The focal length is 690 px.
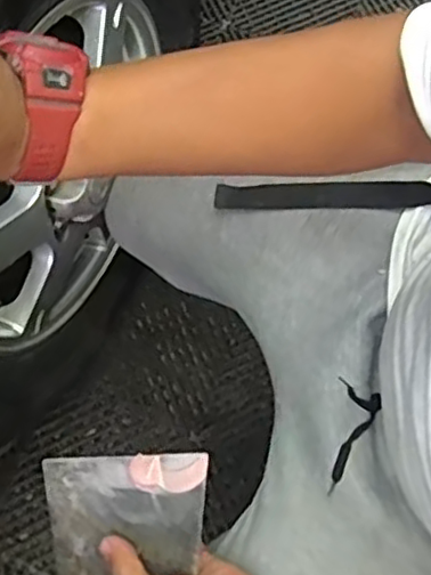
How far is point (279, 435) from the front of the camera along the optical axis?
634mm

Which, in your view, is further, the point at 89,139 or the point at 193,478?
the point at 193,478

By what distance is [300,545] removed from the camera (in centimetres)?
59.0

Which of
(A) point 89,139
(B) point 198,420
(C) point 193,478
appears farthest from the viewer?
(B) point 198,420

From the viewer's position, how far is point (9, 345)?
0.739m

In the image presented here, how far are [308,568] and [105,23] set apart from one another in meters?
0.515

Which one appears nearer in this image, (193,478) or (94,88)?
(94,88)

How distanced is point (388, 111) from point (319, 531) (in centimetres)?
35.8

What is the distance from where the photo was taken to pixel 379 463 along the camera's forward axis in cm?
59.3

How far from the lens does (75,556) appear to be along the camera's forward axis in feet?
1.991

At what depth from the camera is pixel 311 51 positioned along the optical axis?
1.172ft

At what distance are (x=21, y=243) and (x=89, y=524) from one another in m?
0.265

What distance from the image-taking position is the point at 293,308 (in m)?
0.642

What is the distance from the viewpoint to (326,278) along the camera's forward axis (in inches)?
24.95

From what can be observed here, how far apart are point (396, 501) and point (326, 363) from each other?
0.388 feet

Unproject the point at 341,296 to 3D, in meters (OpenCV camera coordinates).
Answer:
(0.114, 0.006, 0.627)

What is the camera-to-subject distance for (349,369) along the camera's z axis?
60.7 cm

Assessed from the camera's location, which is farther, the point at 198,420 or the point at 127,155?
the point at 198,420

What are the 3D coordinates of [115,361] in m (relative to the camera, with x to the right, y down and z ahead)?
(-0.131, 0.092, 0.997)

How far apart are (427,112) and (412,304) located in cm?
21.2

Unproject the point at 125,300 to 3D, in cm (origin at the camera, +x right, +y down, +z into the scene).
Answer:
(-12.3, 1.2, 101.9)

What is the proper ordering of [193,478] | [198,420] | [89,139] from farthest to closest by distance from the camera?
[198,420], [193,478], [89,139]

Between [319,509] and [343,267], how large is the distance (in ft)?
0.649
